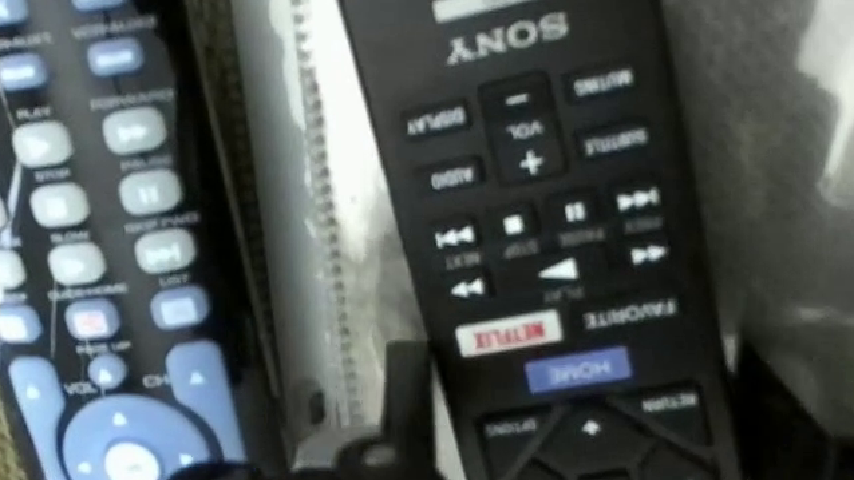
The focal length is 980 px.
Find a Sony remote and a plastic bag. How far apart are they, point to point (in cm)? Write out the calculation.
Sony remote: pixel (541, 186), depth ~ 14.8 cm
Plastic bag: pixel (822, 79), depth ~ 15.1 cm
Offset across the image ~ 4.7 cm
Depth offset = 15.1 - 14.8 = 0.3 cm
Distance = sqrt(offset across the image**2 + depth offset**2) = sqrt(4.7**2 + 0.3**2) = 4.7 cm
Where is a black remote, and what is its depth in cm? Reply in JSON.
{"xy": [554, 253], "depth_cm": 15.0}
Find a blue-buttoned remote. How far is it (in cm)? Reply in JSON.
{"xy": [86, 173], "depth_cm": 14.8}
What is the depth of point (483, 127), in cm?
14.6
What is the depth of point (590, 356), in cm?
15.3
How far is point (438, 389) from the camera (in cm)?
16.3
